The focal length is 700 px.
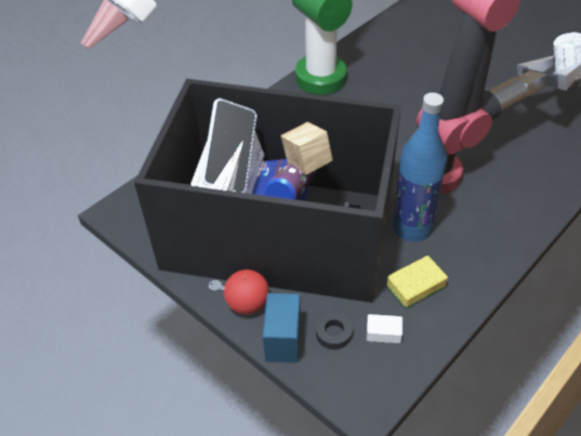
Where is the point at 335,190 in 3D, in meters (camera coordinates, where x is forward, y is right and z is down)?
(1.360, 0.089, -0.052)

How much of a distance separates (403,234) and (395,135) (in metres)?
0.21

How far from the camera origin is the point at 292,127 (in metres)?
1.26

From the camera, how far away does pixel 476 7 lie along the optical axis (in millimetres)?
1080

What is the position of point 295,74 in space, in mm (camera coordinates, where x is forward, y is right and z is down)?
(1569, 13, -320)

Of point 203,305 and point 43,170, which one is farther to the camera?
point 43,170

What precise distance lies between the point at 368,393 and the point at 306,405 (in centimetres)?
9.7

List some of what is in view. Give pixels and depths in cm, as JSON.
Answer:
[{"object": "bottle", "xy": [421, 175], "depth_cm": 114.6}, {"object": "block", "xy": [281, 328], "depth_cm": 107.1}, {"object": "phone", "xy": [227, 141], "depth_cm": 118.2}]

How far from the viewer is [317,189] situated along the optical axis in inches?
53.65

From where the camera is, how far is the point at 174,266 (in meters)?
1.23

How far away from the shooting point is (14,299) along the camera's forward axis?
7.040 feet

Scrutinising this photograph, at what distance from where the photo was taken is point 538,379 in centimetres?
190.9

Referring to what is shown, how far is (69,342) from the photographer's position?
2.04m

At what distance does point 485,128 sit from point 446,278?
0.30 m

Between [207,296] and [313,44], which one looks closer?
[207,296]

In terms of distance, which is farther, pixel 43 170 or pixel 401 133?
pixel 43 170

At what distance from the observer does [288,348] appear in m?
1.08

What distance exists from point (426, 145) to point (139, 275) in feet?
4.29
